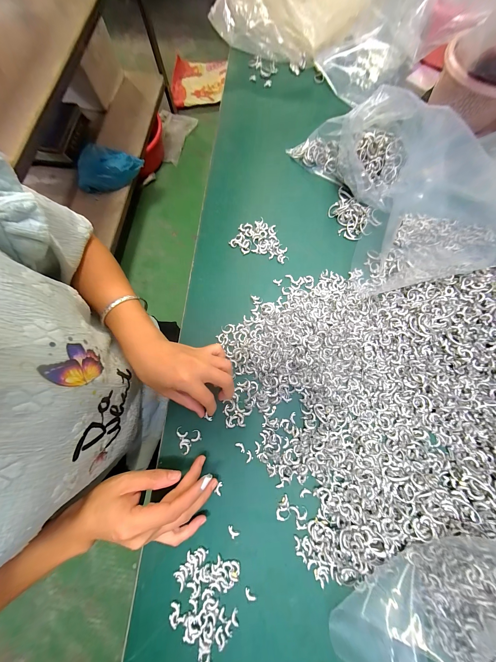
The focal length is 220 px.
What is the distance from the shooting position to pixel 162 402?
37.2cm

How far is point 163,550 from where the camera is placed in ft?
0.83

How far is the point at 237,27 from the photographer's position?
16.86 inches

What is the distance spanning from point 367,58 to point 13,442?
2.503 ft

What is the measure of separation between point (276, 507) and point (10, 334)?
0.31 meters

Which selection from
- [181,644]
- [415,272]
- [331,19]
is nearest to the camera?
[181,644]

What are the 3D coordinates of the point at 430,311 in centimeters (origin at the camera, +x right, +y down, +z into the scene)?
(24.7, -2.6, 29.7)

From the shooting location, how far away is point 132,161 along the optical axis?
961 millimetres

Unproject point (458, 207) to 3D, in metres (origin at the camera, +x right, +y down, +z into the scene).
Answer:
(0.338, -0.198, 0.351)

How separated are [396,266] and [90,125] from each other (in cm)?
163.6

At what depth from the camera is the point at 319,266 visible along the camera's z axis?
344mm

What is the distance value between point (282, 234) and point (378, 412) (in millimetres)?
297

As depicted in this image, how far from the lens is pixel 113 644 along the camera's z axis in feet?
2.52

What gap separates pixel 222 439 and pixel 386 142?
509mm

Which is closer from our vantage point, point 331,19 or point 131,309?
point 131,309

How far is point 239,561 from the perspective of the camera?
9.88 inches

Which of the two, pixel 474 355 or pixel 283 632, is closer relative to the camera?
pixel 283 632

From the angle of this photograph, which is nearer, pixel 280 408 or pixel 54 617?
pixel 280 408

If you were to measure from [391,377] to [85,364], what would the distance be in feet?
1.16

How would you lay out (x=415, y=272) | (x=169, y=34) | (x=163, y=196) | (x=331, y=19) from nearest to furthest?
1. (x=415, y=272)
2. (x=331, y=19)
3. (x=163, y=196)
4. (x=169, y=34)

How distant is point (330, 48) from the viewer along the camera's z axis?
0.42 meters

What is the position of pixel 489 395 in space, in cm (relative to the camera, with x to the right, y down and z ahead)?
(32.0, 8.6, 29.0)

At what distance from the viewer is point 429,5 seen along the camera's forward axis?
36.8cm
